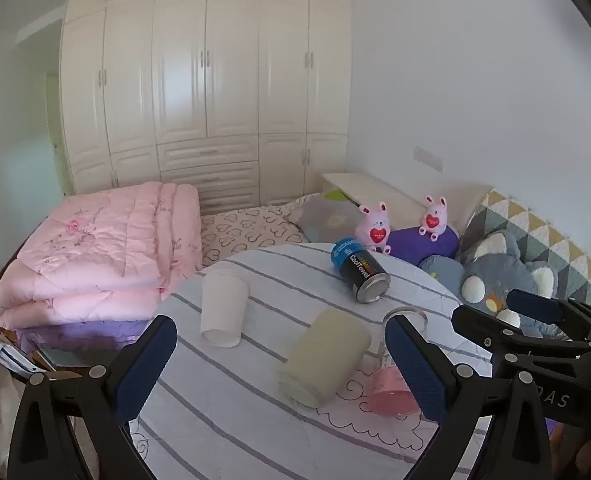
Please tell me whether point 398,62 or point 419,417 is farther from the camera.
point 398,62
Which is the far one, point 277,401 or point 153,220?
point 153,220
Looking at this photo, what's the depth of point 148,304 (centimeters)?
70.3 cm
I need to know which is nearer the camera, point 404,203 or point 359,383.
point 359,383
